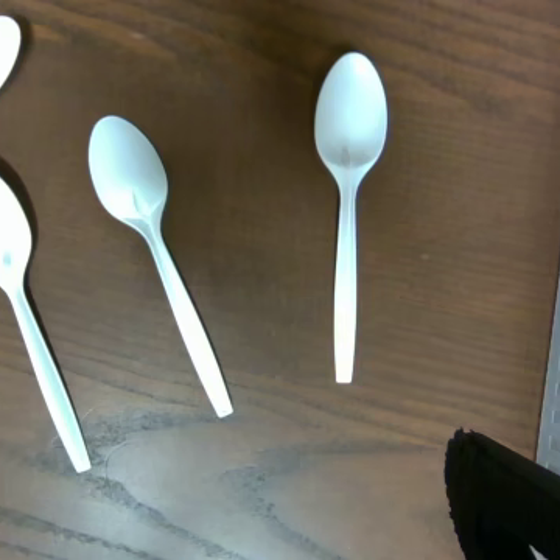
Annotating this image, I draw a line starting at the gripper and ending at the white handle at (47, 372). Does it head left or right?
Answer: Left
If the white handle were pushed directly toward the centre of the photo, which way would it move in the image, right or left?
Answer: Right
